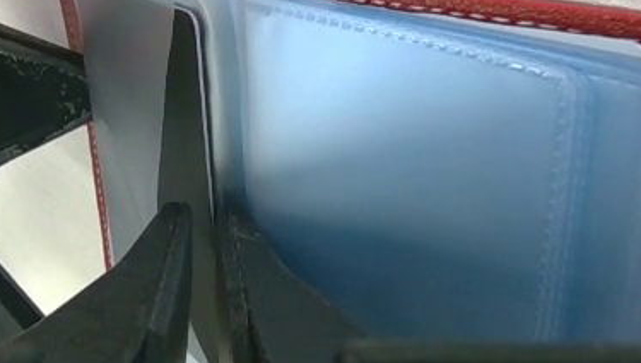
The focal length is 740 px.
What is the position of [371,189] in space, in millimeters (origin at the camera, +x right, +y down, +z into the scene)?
(8, 1, 119)

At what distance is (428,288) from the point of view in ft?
0.388

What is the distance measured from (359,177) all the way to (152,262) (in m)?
0.035

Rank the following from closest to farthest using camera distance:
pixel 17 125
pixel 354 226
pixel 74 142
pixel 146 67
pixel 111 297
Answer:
1. pixel 111 297
2. pixel 354 226
3. pixel 146 67
4. pixel 17 125
5. pixel 74 142

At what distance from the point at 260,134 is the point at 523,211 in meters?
0.050

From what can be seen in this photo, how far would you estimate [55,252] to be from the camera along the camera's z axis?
275 millimetres

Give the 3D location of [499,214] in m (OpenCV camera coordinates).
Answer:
(0.023, 0.004, 0.104)

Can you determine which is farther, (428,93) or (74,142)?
(74,142)

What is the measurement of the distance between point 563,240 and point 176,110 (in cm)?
7.8

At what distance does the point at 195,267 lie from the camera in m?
0.158

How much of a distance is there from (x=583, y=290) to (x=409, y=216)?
0.088ft

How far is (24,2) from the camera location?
0.207 metres

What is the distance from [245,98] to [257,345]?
0.204 feet

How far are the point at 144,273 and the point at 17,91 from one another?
0.086 meters

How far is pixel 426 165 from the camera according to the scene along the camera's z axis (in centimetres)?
10.9

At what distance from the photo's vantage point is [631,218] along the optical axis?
9.1 cm

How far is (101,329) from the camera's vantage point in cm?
8.2

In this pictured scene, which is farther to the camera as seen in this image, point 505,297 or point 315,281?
point 315,281

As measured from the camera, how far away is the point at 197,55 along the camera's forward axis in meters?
0.132

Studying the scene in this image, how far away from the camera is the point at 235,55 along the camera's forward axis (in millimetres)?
131

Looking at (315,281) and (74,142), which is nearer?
(315,281)

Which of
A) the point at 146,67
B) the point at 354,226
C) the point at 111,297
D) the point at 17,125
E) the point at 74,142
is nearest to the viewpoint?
the point at 111,297

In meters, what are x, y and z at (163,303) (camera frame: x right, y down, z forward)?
(-0.021, 0.016, 0.096)
